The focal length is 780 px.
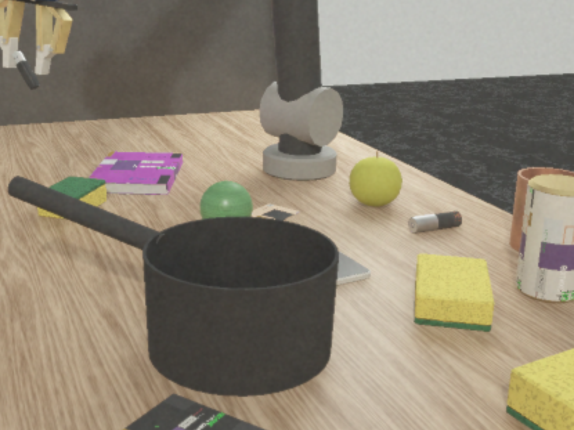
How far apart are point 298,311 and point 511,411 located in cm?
18.2

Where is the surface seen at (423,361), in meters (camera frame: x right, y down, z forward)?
(0.121, 0.129, 0.693)

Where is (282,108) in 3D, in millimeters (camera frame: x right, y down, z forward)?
(-6, -164, 1193)

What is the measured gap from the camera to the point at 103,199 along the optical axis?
107.2 centimetres

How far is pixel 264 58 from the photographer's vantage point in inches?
66.15

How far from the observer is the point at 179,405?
56.9 centimetres

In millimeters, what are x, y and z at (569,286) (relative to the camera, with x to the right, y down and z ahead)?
(288, 73, 806)

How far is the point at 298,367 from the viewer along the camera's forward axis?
0.641 metres

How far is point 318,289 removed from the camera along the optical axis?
2.072ft

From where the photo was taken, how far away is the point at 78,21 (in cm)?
150.0

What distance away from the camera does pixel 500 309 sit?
79.9 centimetres

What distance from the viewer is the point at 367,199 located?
1073mm

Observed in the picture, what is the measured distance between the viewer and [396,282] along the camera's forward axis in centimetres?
85.2
